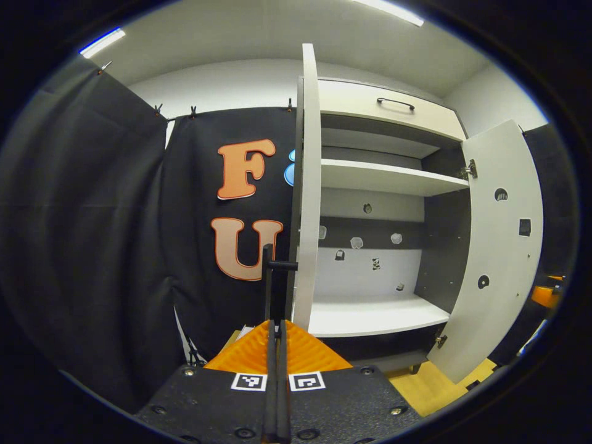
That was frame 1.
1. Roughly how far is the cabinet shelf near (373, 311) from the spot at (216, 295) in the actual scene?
about 27.2in
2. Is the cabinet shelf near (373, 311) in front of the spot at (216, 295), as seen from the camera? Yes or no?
yes
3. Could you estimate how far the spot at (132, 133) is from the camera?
about 19.7in
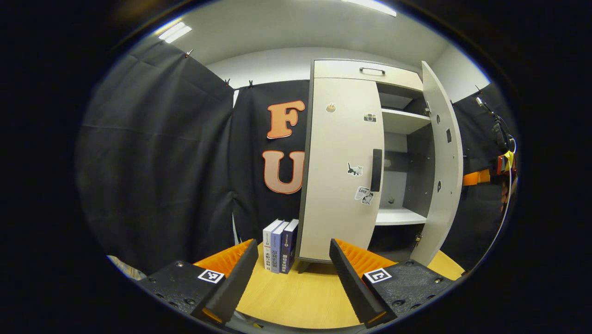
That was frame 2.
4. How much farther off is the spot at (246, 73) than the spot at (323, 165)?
about 21.2in
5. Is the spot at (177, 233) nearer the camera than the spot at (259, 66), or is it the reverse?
the spot at (177, 233)
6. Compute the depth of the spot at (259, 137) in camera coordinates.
about 39.3in
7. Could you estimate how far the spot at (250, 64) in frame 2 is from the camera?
about 39.9in
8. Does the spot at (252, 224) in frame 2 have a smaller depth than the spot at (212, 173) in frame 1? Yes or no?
no
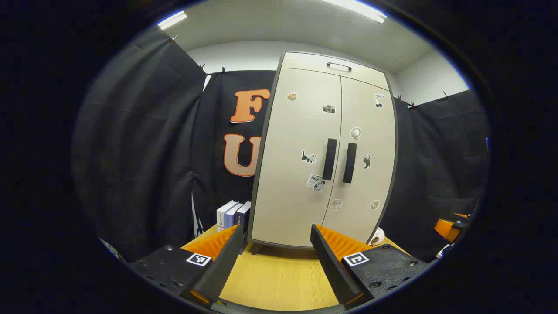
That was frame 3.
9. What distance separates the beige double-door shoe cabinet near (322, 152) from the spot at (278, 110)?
about 8.9in
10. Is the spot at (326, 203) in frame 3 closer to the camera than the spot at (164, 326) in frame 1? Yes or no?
yes
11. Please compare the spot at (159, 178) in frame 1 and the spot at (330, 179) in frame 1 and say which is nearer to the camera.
the spot at (330, 179) in frame 1
